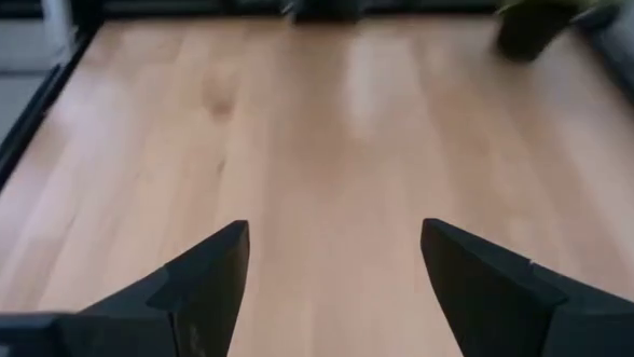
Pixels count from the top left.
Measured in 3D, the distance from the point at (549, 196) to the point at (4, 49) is 733 mm.
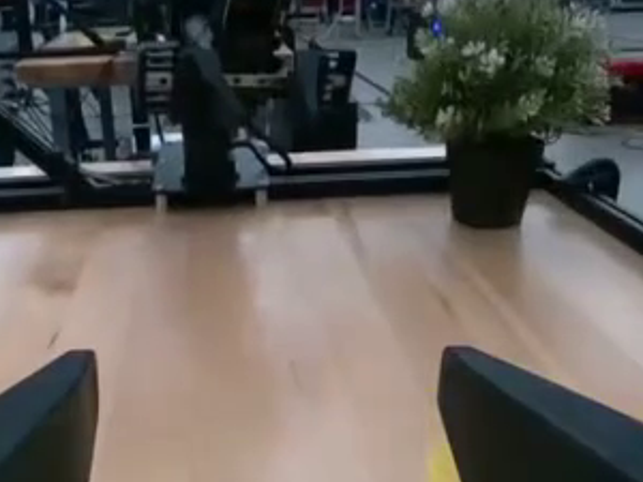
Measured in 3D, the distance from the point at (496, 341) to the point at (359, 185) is 336 mm.
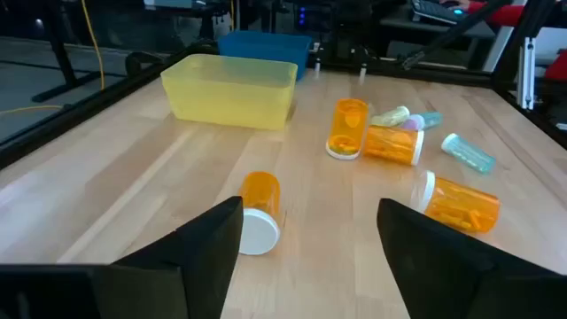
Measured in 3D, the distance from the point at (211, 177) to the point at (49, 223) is 158 mm.
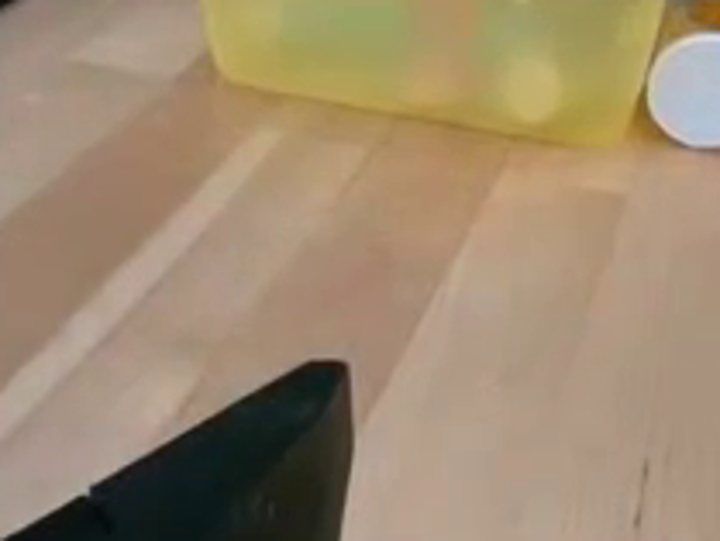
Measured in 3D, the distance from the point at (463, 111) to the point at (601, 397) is 162 mm.
